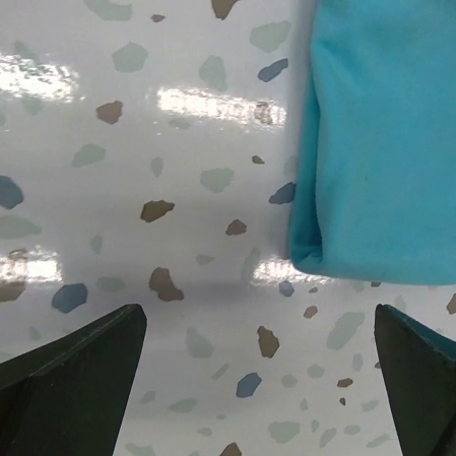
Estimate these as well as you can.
the teal cloth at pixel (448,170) L/R of the fingertips	Right
fingers to the teal cloth forward along the tool axis	96 mm
